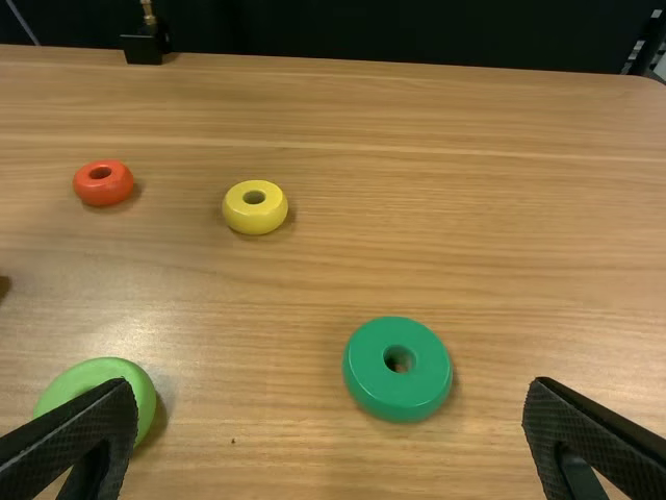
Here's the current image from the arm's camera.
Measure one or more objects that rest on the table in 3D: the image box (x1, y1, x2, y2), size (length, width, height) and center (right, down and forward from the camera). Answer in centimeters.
dark green ring: [342, 317, 453, 422]; [5.4, 5.3, 2.1]; [3.3, 6.5, 21.5] cm

